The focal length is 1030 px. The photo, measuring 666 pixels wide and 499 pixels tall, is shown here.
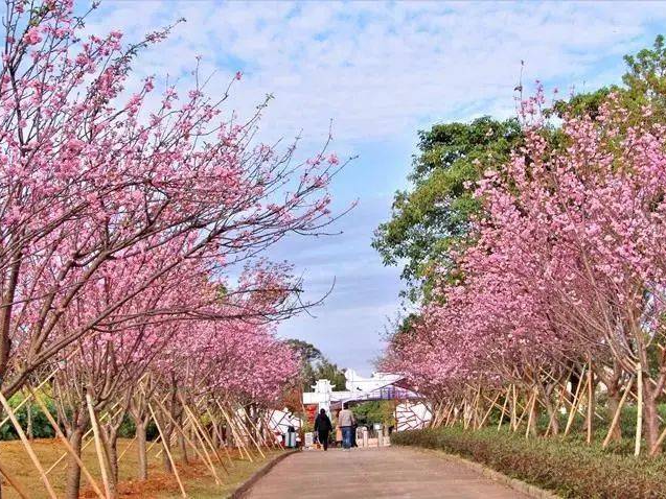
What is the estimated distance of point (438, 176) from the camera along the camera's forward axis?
103 ft

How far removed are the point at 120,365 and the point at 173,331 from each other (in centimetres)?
80

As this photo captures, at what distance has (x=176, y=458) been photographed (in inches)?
1032

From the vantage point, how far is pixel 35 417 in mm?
30304

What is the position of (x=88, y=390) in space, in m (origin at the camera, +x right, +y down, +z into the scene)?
(-2.95, 1.71, 12.57)

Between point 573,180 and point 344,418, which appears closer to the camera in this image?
point 573,180

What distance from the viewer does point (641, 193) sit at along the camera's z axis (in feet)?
49.1

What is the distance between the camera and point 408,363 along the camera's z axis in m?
40.5

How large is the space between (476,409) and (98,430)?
66.9ft

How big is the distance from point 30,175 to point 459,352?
2082cm

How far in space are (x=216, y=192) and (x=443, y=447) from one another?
20.6 meters

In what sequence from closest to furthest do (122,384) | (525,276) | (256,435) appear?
(122,384) < (525,276) < (256,435)

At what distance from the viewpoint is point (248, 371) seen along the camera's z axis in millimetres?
32813

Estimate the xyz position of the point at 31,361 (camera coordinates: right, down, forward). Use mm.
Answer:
(-2717, 1015, 9430)

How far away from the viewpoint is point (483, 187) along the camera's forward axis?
17338mm

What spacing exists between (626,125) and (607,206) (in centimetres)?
713

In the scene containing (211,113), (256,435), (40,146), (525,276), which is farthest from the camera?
(256,435)

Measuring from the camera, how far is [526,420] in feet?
99.6

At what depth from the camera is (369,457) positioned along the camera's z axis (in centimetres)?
2967

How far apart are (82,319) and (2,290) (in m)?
2.48

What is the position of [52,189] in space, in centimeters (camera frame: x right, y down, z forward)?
(-223, -48, 831)

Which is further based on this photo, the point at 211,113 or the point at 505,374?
the point at 505,374
